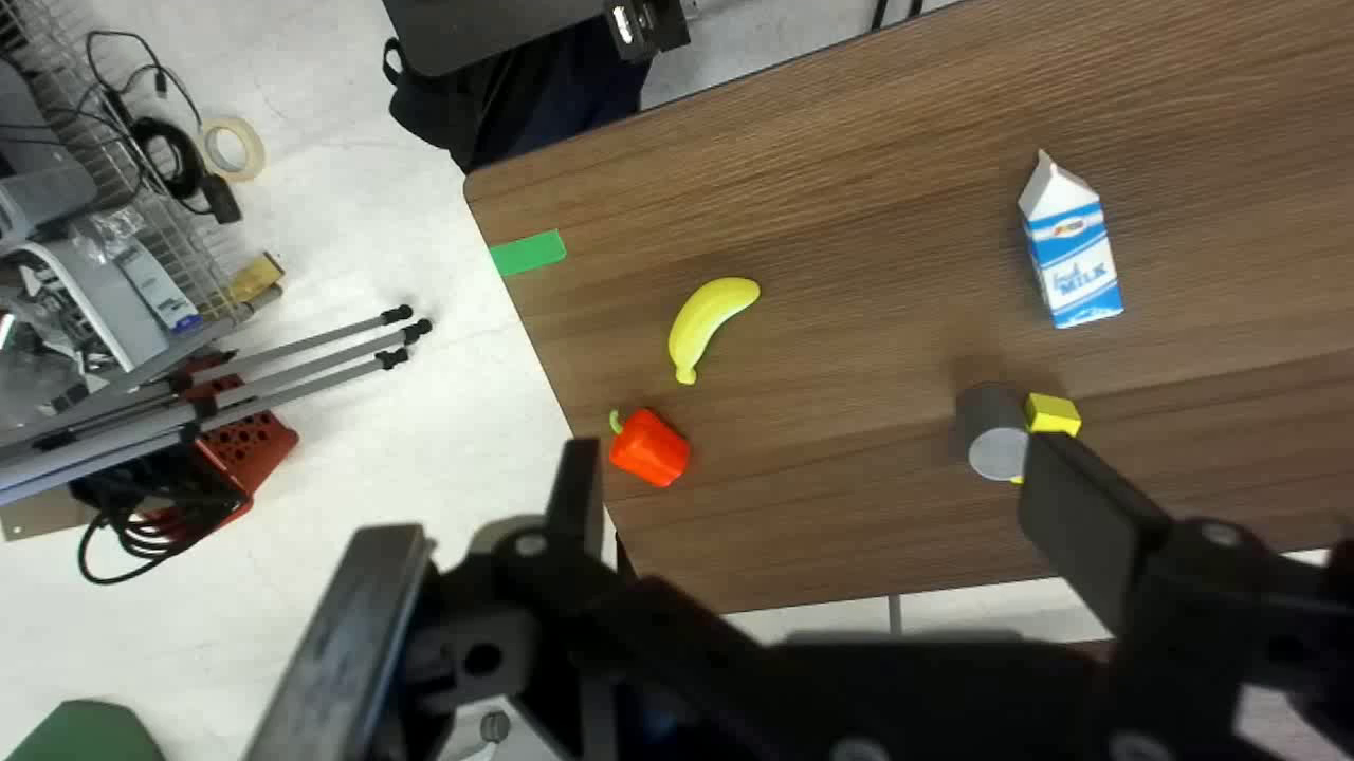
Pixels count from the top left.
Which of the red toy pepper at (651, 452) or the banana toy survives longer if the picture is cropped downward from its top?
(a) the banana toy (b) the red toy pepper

(b)

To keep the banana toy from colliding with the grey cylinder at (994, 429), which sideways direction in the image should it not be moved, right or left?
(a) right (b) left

(a)

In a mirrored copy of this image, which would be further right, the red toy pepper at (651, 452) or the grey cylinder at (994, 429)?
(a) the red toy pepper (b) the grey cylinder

(a)

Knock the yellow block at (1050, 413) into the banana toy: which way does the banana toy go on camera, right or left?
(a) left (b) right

(a)

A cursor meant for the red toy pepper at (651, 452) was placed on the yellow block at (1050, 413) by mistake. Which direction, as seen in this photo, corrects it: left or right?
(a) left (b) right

(a)

